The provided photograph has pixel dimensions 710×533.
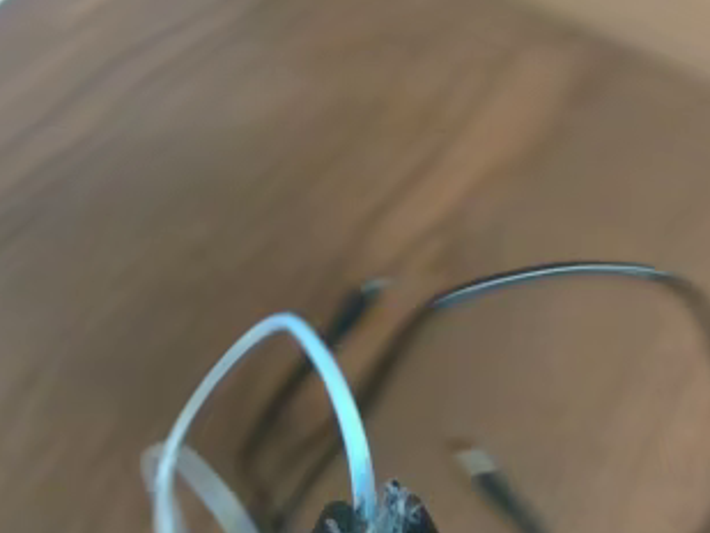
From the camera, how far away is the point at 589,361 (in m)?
0.326

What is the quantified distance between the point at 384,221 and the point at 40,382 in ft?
0.598

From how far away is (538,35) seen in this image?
43.3 centimetres

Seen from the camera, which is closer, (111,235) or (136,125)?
(111,235)

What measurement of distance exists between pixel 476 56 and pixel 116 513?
305 mm

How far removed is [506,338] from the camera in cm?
33.5

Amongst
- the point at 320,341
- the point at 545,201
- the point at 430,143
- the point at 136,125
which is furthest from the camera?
the point at 136,125

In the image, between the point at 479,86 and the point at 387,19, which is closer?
the point at 479,86

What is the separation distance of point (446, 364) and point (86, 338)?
17.2 cm

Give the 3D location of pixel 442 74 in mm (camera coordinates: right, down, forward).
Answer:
(49, -107, 424)

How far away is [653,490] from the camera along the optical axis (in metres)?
0.294

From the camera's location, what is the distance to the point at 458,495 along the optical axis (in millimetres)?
300

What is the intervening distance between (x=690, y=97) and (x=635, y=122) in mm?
34

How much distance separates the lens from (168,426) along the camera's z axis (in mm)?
328

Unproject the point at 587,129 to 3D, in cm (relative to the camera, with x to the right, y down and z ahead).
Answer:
(12.1, -7.1, 39.4)

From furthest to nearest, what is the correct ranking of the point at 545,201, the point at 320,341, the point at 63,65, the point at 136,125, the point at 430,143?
the point at 63,65 → the point at 136,125 → the point at 430,143 → the point at 545,201 → the point at 320,341

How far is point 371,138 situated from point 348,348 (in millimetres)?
124

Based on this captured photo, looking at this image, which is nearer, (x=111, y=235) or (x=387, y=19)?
(x=111, y=235)

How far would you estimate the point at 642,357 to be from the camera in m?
0.324

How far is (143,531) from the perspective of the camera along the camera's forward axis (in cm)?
30.4

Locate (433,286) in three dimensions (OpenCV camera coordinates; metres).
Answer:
(0.037, 0.010, 0.353)

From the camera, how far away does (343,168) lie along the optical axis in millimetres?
396

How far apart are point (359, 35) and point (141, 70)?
5.16 inches
